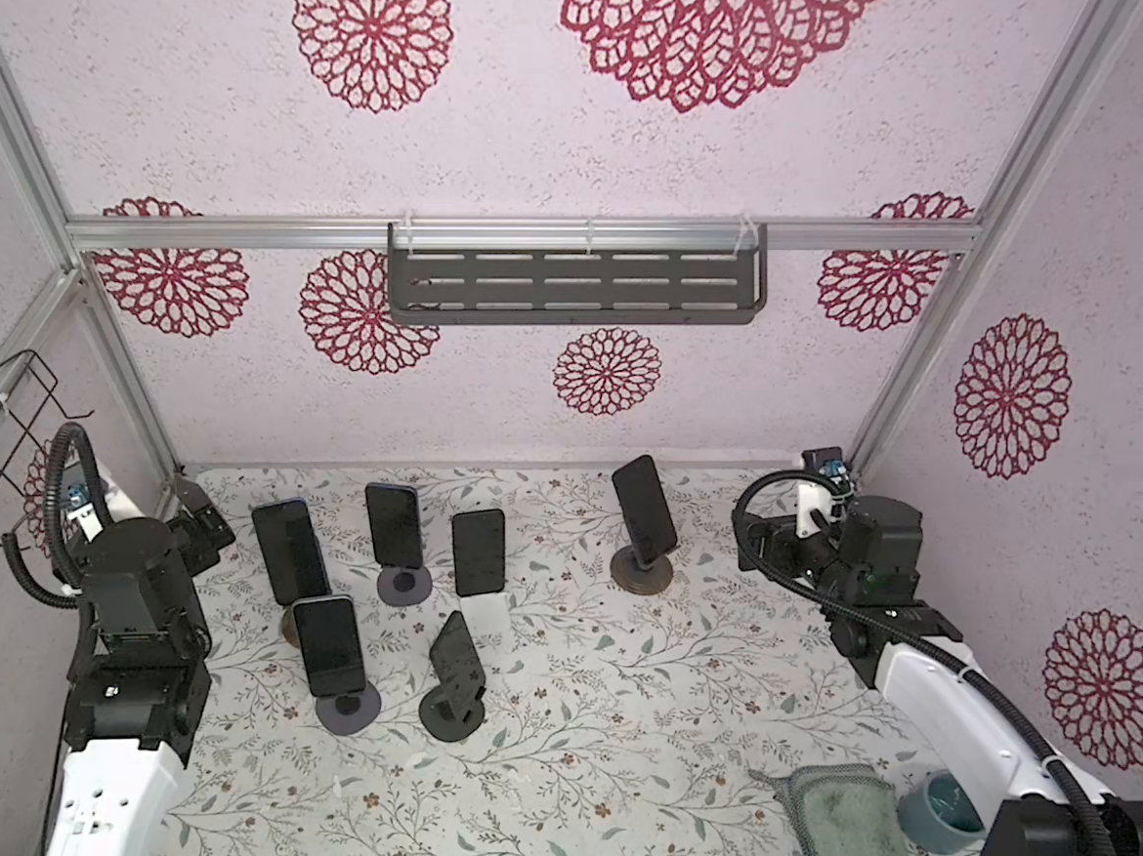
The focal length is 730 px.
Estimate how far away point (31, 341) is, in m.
0.864
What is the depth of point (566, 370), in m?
1.150
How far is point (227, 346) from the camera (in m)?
1.101
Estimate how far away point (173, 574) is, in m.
0.530
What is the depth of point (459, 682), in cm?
102.5
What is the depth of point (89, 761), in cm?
47.9
